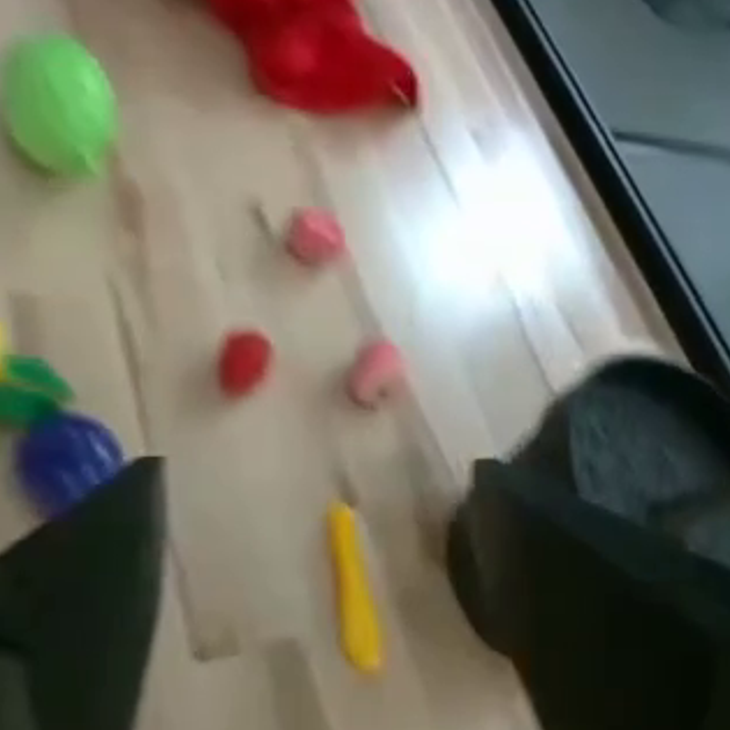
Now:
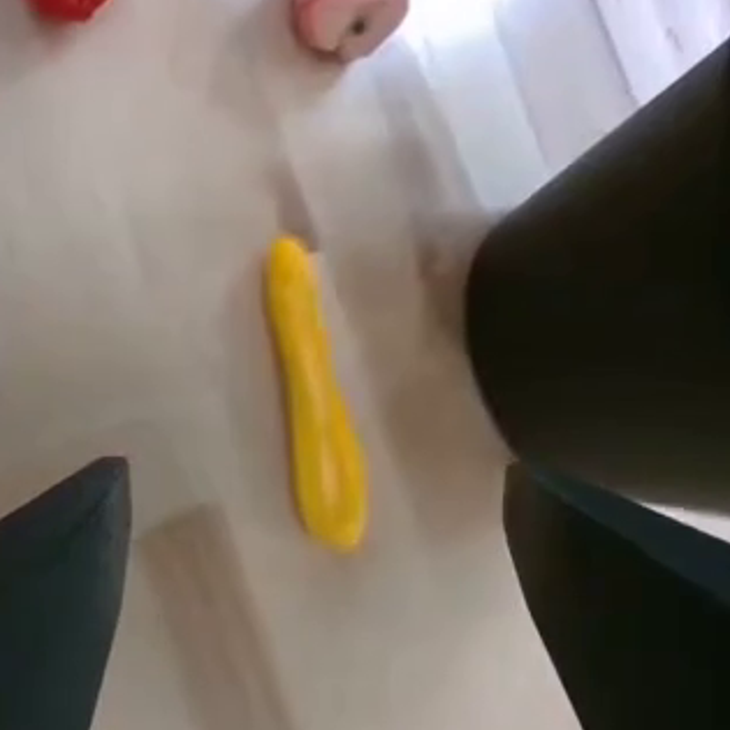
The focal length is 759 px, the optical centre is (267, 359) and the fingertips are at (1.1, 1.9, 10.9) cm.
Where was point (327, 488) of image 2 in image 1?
[357, 635]
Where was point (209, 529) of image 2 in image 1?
[295, 651]
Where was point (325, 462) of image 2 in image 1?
[358, 620]
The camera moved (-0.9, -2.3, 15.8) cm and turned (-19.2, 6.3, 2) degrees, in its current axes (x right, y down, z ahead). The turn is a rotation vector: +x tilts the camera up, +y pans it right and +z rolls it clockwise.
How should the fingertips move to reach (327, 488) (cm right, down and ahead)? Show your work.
Match in image 1: (357, 635)
Lens distortion: small
With the camera's turn undone = (357, 635) rotated by (19.2, -6.3, -2) degrees = (274, 367)
Shift in y = 367 - 488 = -121 px
Pixels from centre = 367 - 359 = 8 px
Depth = (focal length * move down - pixels from centre * move ahead) / shift = (759 * (-2.3) - 8 * 15.8) / (-121) = (-1745.7 - 126.4) / (-121) = -1872.1 / (-121) = 15.5 cm
Right of the camera = (x - centre x) * depth / focal length = (327 - 267) * 15.5 / 759 = 1.2 cm
Down from the camera = (y - centre y) * depth / focal length = (488 - 359) * 15.5 / 759 = 2.6 cm
From the fingertips = (right, down, depth) - fingertips = (1.2, 2.6, 15.5) - (1.1, 1.9, 10.9) = (0.1, 0.7, 4.6) cm
Would closing now pinch that exact spot? no
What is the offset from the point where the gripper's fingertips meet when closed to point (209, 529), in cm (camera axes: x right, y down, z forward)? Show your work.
Match in image 1: (295, 651)
Lens distortion: small
With the camera's turn undone = (295, 651) rotated by (19.2, -6.3, -2) degrees = (217, 384)
Shift in y = 384 - 529 = -145 px
Pixels from centre = 384 - 359 = 25 px
Depth = (focal length * move down - pixels from centre * move ahead) / shift = (759 * (-2.3) - 25 * 15.8) / (-145) = (-1745.7 - 395) / (-145) = -2140.7 / (-145) = 14.8 cm
Right of the camera = (x - centre x) * depth / focal length = (209 - 267) * 14.8 / 759 = -1.1 cm
Down from the camera = (y - centre y) * depth / focal length = (529 - 359) * 14.8 / 759 = 3.3 cm
From the fingertips = (right, down, depth) - fingertips = (-1.1, 3.3, 14.8) - (1.1, 1.9, 10.9) = (-2.2, 1.4, 3.9) cm
Would closing now pinch that exact spot? no
